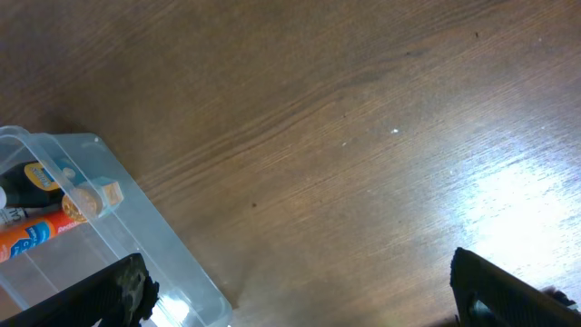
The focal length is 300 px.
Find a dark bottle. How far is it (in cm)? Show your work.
Position in the image: (31, 190)
Opposite edges: (31, 162), (31, 207)
Apparent size = 207 - 162 = 45 px
Real size: about 4.8 cm
Depth = focal length * real size / apparent size = 300 * 4.8 / 45 = 32.0 cm
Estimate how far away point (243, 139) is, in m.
0.34
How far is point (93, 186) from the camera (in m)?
0.31
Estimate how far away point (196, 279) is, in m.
0.37
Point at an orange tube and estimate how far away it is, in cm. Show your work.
Position in the image: (29, 234)
Opposite edges: (30, 220), (41, 242)
Apparent size = sqrt((41 - 30)^2 + (242 - 220)^2) = 25 px
Real size: about 2.6 cm
Depth = focal length * real size / apparent size = 300 * 2.6 / 25 = 31.2 cm
